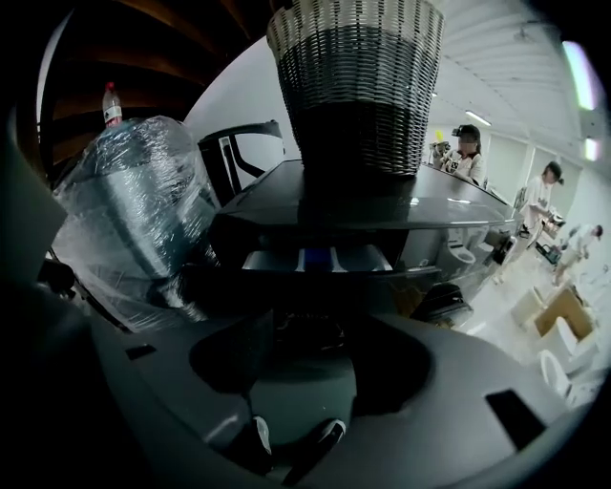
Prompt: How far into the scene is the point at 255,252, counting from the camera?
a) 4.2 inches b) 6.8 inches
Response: b)

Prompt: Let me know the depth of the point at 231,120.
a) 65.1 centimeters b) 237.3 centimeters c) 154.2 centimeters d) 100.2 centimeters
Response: d)

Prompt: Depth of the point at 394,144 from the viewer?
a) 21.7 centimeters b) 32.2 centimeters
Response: a)

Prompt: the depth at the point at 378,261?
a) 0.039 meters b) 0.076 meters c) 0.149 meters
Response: c)

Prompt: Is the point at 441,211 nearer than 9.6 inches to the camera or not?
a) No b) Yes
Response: b)

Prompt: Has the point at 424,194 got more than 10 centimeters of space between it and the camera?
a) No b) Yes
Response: b)

